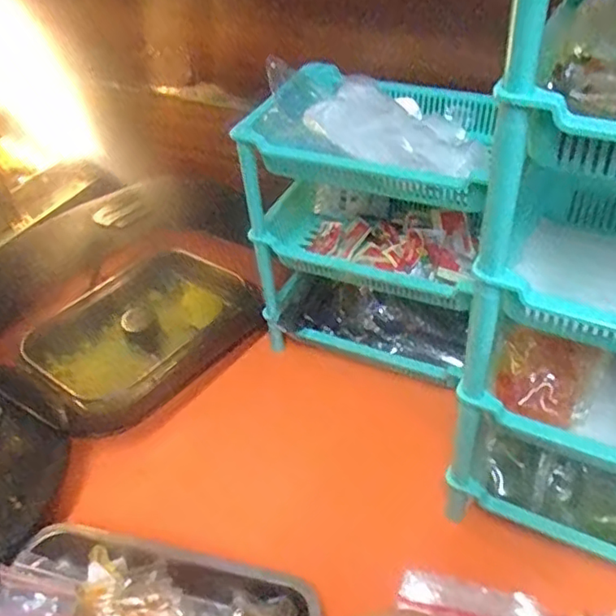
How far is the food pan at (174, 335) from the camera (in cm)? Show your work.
Edges: (66, 417), (254, 284)
Physical span ≈ 33.1 cm
Apparent span = sqrt((254 - 66)^2 + (417 - 284)^2) = 230 px
Focal length ≈ 610 px
Distance from the camera = focal length * physical span / apparent span = 610 * 33.1 / 230 = 87.8 cm
